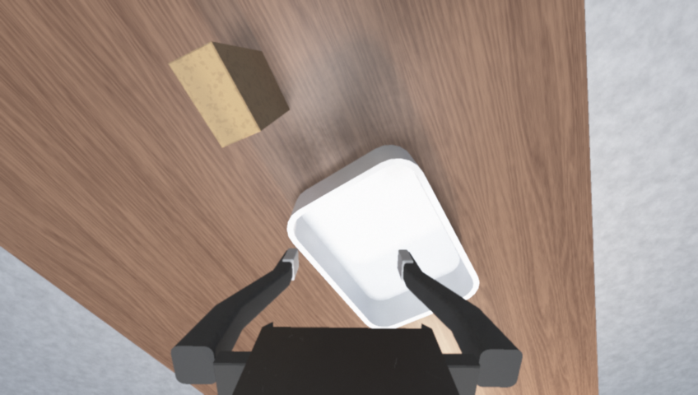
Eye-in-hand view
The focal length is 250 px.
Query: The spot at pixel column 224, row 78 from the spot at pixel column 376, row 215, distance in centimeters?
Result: 19.8
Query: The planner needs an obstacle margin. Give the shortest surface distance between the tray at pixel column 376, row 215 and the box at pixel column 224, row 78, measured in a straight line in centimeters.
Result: 7.5
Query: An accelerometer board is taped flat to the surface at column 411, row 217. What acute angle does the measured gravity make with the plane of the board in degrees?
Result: 90
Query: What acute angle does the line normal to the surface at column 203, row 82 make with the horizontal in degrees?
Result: 90
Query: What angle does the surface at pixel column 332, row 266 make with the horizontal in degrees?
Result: 90
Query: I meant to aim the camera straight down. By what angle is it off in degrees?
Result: 27
